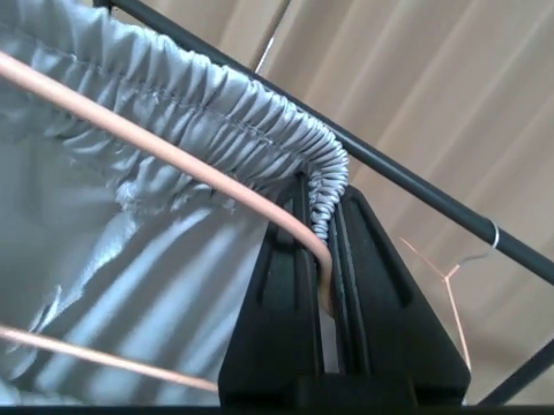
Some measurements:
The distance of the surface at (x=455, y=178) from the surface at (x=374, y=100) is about 7 inches.
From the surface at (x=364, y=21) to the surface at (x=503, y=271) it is 20 inches.
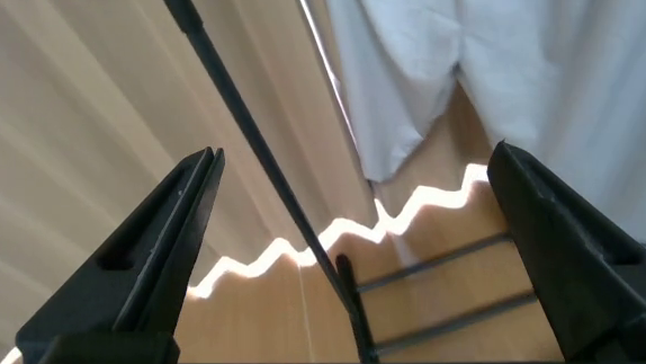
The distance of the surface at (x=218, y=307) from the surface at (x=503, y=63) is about 36 inches.
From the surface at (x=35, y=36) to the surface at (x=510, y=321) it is 40 inches.
